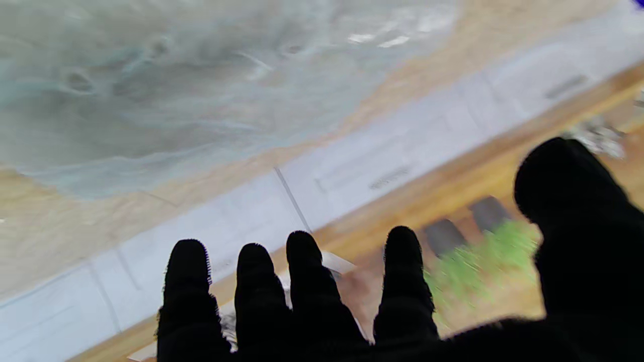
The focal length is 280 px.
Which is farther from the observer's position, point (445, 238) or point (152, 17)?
point (445, 238)

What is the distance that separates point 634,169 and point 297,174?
1.798ft

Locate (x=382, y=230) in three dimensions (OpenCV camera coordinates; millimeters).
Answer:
(106, 86, 476)

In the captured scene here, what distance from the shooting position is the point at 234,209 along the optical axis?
0.48 meters

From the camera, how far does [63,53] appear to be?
0.374ft

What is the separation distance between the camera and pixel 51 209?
9.49 inches

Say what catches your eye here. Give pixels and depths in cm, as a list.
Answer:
- grey sheet (176,81): 16.1 cm

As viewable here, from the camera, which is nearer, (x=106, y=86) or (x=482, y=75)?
(x=106, y=86)

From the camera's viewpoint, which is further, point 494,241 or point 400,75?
point 494,241

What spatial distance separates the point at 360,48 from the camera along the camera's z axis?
0.720 ft

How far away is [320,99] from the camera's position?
11.09 inches

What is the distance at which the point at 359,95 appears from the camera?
0.32 meters

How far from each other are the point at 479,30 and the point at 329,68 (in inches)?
7.10

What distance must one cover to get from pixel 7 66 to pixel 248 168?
28.8 centimetres

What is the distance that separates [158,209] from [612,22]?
84.4cm

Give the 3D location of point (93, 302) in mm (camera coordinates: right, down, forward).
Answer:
(-374, 201, 445)

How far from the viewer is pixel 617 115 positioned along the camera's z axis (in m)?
0.46

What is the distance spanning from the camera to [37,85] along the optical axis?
122 millimetres
